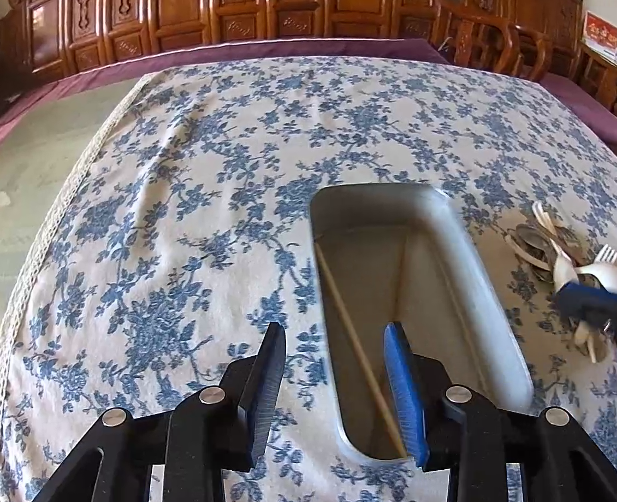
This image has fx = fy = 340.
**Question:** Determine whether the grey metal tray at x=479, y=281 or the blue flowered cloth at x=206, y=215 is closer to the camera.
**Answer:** The grey metal tray.

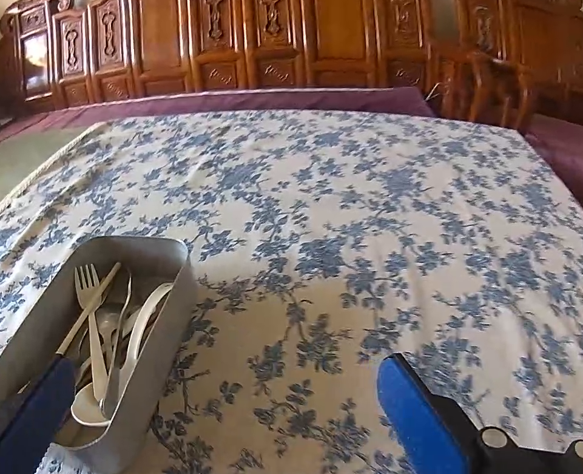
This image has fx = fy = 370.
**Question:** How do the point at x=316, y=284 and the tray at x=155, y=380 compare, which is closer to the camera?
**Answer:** The tray at x=155, y=380.

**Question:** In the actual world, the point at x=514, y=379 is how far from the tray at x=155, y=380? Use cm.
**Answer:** 29.4 cm.

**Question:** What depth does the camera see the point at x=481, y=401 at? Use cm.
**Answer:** 24.9 cm.

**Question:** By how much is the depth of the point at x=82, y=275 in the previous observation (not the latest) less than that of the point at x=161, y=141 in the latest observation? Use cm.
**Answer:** 38.6 cm.

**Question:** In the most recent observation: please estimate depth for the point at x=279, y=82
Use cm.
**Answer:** 132.2 cm.

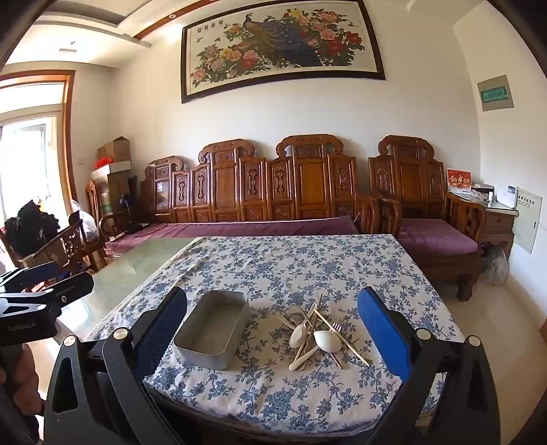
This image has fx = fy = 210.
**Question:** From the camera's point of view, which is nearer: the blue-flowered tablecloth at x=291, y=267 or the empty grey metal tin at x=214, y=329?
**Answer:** The empty grey metal tin.

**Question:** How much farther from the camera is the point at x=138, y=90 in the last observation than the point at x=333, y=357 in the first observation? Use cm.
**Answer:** 138.8 cm.

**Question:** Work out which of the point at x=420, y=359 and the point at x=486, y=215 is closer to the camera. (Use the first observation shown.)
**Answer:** The point at x=420, y=359.

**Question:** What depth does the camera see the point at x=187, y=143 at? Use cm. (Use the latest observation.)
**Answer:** 174.2 cm.

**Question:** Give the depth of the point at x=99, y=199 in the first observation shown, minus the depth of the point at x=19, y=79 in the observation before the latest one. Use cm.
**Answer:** -107.0 cm.

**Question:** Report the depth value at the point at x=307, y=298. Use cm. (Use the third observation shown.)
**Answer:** 55.3 cm.

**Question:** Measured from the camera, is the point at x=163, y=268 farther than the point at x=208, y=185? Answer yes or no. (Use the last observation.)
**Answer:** No.

